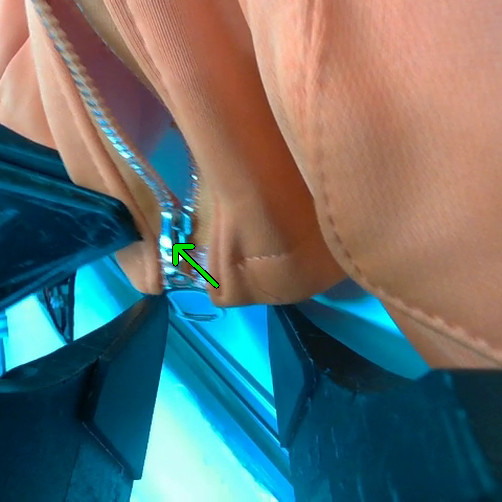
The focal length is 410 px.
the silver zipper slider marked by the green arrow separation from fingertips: 4 cm
